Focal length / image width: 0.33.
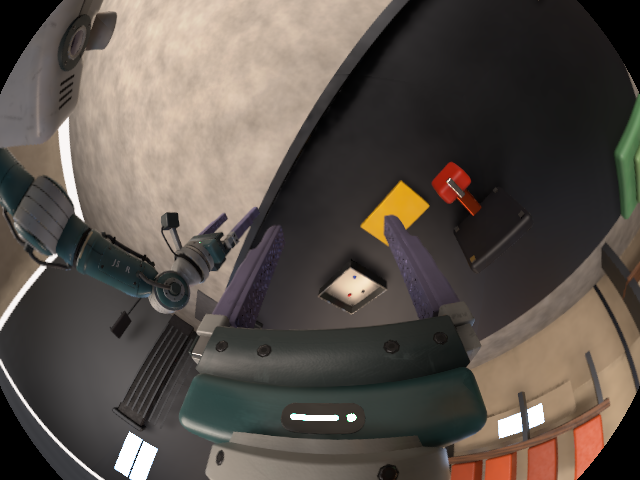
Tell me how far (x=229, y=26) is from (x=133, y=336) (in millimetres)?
4714

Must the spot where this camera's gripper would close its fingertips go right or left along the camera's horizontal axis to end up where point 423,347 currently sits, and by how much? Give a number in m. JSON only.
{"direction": "right", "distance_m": 0.018}

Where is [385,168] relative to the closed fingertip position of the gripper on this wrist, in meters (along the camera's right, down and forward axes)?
(0.111, -0.125, 0.199)

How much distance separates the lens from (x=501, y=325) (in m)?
0.554

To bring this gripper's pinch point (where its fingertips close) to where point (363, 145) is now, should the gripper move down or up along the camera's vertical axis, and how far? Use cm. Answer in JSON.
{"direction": "up", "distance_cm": 16.2}

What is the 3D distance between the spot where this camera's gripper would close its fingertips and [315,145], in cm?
26.2

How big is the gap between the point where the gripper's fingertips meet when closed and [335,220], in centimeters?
29.0

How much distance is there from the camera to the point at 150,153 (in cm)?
133.3

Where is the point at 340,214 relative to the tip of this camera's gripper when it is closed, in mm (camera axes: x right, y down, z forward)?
(33, -45, 276)

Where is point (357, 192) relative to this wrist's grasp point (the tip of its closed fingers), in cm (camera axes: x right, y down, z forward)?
(6.4, -8.5, 24.0)

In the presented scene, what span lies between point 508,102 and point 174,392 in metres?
4.756

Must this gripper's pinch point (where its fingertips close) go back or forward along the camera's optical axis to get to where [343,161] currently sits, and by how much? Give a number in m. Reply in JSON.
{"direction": "forward", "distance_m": 0.209}

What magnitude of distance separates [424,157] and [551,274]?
2.039 feet

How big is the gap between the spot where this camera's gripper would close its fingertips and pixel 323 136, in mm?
261

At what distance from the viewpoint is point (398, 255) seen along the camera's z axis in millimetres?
125

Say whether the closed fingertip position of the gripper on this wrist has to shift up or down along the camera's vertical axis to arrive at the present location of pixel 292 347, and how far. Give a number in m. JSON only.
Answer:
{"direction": "down", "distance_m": 0.040}

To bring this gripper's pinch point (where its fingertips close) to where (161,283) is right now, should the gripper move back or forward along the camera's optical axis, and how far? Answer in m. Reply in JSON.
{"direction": "forward", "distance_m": 0.059}

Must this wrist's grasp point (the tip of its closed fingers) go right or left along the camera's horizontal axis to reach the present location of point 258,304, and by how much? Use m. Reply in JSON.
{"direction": "left", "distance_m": 0.043}

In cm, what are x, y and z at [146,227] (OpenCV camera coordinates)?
(-205.9, -14.8, 192.4)

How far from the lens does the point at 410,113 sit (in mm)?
297
